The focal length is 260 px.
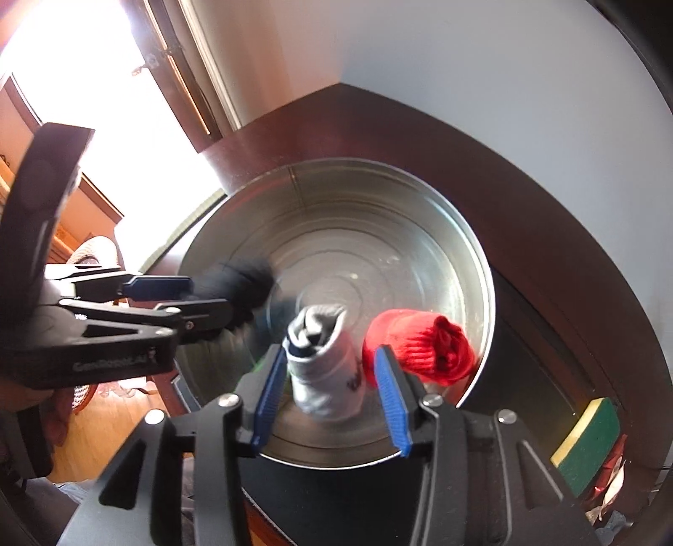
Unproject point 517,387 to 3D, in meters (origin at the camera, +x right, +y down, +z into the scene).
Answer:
(0.183, 0.099, 0.189)

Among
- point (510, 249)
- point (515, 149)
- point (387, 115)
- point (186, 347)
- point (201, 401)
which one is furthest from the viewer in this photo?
point (387, 115)

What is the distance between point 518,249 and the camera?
250 millimetres

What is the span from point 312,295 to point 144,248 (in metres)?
0.286

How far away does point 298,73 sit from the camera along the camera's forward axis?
549 millimetres

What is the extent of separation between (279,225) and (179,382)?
0.203 meters

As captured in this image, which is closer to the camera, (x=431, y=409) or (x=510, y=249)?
(x=431, y=409)

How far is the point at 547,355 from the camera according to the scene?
19.5 centimetres

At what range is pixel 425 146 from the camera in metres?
0.340

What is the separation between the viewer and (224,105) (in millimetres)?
1075

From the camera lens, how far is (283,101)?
27.73 inches

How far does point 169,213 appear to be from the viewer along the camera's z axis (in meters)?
0.346

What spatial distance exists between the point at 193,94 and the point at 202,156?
1128 mm

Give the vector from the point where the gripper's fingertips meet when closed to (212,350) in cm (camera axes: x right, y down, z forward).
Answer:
(-10.5, 2.0, 7.8)

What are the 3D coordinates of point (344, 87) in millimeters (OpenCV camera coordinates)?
(33, -455, 465)

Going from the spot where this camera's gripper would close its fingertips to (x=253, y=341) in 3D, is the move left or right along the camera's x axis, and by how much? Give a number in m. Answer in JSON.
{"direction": "left", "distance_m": 0.074}

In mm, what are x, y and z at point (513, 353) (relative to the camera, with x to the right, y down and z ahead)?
(183, 68, 204)

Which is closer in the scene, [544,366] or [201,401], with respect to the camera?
[201,401]

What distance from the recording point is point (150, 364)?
96 millimetres

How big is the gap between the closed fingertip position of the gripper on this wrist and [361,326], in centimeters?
10.4

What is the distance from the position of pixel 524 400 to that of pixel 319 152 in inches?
16.25

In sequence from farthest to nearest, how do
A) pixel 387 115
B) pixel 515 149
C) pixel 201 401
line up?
pixel 387 115 → pixel 515 149 → pixel 201 401

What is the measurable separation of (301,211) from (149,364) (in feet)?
0.725

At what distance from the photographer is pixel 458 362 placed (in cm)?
14.7

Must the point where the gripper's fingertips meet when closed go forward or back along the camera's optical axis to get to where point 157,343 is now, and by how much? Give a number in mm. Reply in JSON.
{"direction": "back", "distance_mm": 32}

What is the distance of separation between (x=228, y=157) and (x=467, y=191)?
1.255 ft
